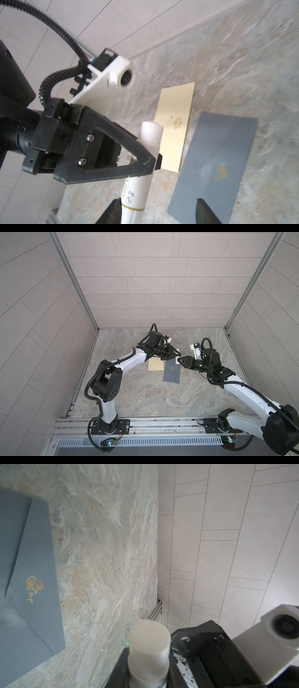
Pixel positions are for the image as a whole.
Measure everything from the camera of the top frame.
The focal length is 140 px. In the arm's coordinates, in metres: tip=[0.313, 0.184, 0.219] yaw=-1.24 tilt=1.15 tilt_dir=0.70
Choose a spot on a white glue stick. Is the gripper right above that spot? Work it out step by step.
White glue stick: pixel (141, 187)
Spot straight below the gripper: (233, 213)
Gap right in the image ≈ -0.025 m
Gap up in the image ≈ 0.017 m
Image right, in the arm's axes = (cos(yaw), sin(yaw)) = (cos(-1.24), sin(-1.24)) = (0.325, -0.946)
Image up, in the arm's axes = (-sin(yaw), cos(yaw)) = (0.946, 0.325)
Move = gap right · image right + gap up · image up = -0.025 · (0.325, -0.946) + 0.017 · (0.946, 0.325) = (0.008, 0.029) m
Target = tip + move = (0.313, 0.184) + (0.008, 0.029) = (0.321, 0.213) m
Length of the move = √(0.008² + 0.029²) = 0.030 m
Lined up (within 0.02 m)? 0.030 ≥ 0.02, so no
